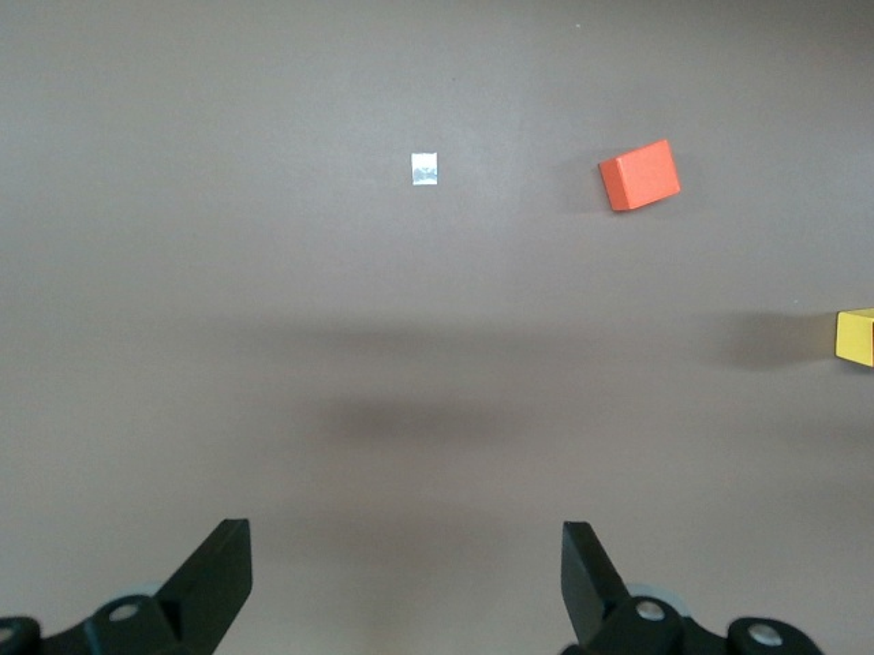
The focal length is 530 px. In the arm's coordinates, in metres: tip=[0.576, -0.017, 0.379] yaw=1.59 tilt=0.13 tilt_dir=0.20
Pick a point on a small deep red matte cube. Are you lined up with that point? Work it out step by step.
Small deep red matte cube: pixel (642, 178)
Going straight down, the gripper lands at: (421, 312)
Offset right in the image ≈ 0.204 m
Offset up in the image ≈ 0.125 m
Image right, in the arm's axes = (cos(yaw), sin(yaw)) = (cos(1.59), sin(1.59)) = (-0.019, 1.000)
Image up, in the arm's axes = (-sin(yaw), cos(yaw)) = (-1.000, -0.019)
Move = offset right × image right + offset up × image up = 0.204 × (-0.019, 1.000) + 0.125 × (-1.000, -0.019) = (-0.129, 0.202) m
Goal = tip + move = (0.576, -0.017) + (-0.129, 0.202) = (0.447, 0.185) m
Distance to move = √((-0.129)² + 0.202²) = 0.240 m
Lined up (within 0.02 m)? 0.240 ≥ 0.02, so no
